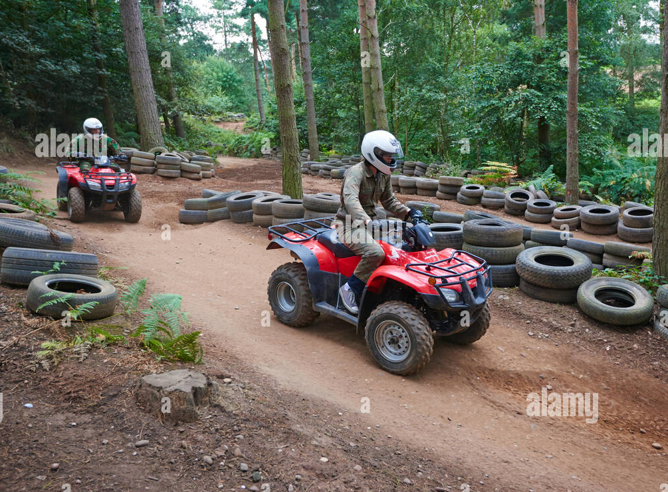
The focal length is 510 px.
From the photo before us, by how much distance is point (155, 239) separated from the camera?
990 centimetres

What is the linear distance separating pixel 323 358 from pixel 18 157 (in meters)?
16.3

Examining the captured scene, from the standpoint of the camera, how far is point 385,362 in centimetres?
510

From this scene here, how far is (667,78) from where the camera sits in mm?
6512

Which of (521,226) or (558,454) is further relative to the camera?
(521,226)

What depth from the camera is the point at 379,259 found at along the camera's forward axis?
5.19m

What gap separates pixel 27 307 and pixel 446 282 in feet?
13.0

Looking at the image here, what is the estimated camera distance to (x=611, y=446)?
14.1ft

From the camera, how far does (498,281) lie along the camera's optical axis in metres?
7.40

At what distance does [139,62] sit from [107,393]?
1737cm

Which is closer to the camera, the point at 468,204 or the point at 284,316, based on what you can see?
the point at 284,316

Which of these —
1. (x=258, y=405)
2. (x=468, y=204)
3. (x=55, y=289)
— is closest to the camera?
(x=258, y=405)

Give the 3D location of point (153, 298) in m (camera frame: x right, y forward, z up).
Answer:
(-1.73, 5.04, -0.51)

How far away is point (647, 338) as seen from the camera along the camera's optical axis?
591cm

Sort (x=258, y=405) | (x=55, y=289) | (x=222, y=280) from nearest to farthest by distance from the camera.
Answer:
(x=258, y=405) → (x=55, y=289) → (x=222, y=280)

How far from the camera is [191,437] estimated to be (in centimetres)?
340

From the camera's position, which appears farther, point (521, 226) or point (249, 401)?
point (521, 226)

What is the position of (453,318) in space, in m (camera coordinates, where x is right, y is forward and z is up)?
(1.21, 5.07, -0.74)

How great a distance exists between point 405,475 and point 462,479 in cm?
42

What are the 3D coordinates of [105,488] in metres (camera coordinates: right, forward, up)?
(-1.25, 2.84, -1.33)

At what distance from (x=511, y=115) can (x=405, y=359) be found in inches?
532

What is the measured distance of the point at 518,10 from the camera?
21697 millimetres

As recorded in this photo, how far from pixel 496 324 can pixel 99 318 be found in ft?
15.2
